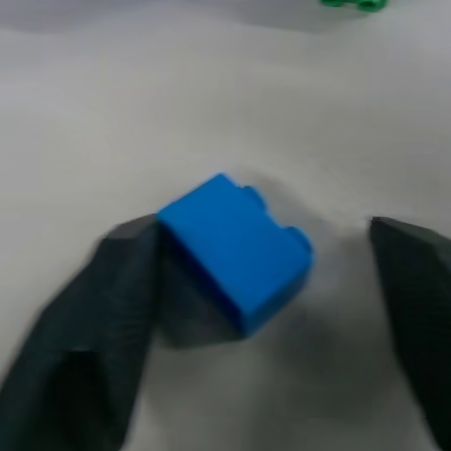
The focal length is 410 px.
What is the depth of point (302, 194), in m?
0.12
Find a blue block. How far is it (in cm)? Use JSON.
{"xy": [253, 262], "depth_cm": 8.8}
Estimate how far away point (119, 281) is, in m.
0.07
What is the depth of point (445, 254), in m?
0.07
